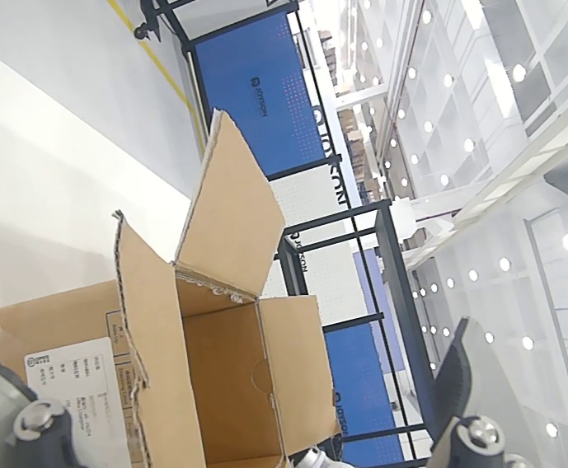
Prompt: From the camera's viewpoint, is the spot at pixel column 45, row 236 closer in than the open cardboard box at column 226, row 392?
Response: yes

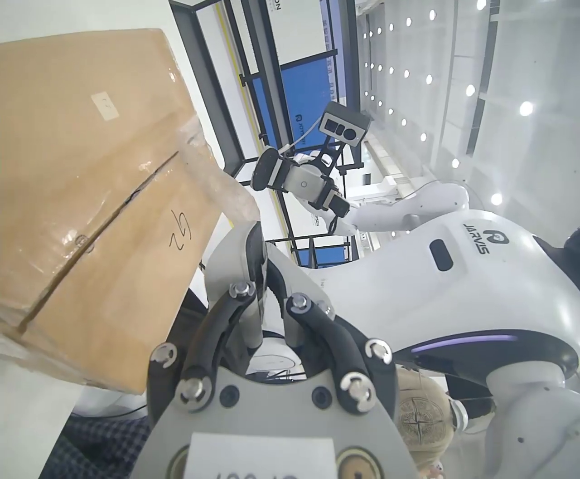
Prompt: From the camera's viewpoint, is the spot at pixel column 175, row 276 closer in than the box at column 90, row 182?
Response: no

